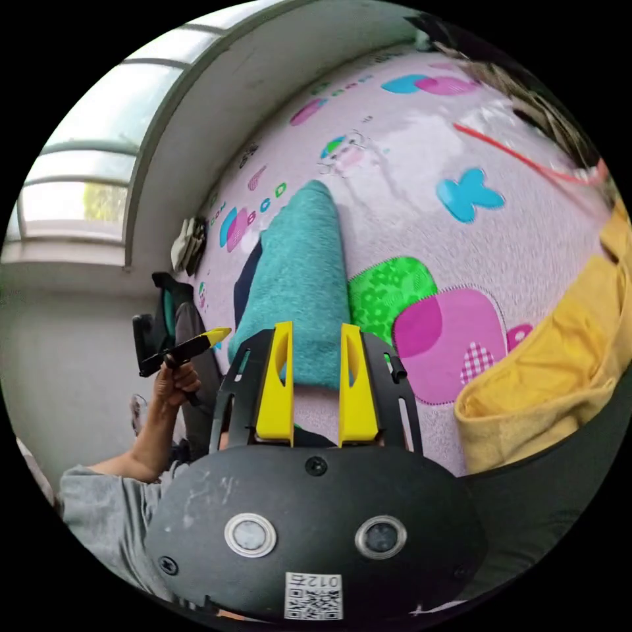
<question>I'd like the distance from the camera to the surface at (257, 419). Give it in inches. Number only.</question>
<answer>2.5</answer>
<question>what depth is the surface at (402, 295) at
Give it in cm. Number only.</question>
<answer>22.9</answer>
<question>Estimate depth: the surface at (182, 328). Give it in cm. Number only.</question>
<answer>64.3</answer>
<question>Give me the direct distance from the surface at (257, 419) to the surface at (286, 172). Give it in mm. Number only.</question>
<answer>556</answer>
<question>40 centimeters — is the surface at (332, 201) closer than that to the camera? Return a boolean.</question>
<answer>true</answer>
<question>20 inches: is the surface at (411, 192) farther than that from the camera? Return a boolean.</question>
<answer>false</answer>
